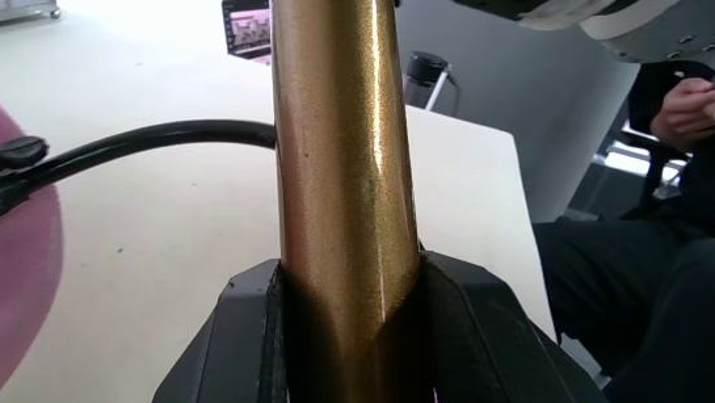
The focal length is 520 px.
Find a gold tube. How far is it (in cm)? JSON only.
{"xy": [361, 398], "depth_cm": 8.2}
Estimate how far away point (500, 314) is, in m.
0.069
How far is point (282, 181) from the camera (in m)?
0.096
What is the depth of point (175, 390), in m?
0.064
